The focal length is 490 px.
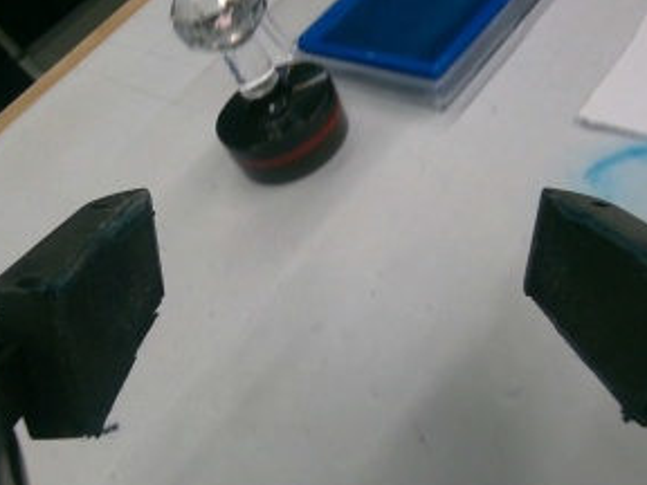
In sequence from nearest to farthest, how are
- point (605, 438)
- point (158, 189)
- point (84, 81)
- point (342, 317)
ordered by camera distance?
1. point (605, 438)
2. point (342, 317)
3. point (158, 189)
4. point (84, 81)

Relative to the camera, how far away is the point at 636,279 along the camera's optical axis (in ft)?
0.245

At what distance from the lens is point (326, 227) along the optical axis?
18.1cm

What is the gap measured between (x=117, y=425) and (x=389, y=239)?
0.368 feet

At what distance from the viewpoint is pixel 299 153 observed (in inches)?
7.56

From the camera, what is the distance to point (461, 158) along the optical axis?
0.176 meters

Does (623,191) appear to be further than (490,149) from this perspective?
No

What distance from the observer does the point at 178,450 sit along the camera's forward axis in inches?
5.90

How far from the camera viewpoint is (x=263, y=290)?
0.572 feet

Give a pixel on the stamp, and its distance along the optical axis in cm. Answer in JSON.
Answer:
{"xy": [279, 120], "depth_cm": 19.0}

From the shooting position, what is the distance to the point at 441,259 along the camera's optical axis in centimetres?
15.5

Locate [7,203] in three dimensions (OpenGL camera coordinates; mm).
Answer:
(-187, 23, -286)

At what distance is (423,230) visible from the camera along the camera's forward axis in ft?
0.538

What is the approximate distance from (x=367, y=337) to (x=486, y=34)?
129mm

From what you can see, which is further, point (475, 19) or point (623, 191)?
point (475, 19)

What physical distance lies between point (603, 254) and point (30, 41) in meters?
1.731

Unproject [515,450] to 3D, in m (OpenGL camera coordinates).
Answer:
(0.046, -0.050, -0.117)
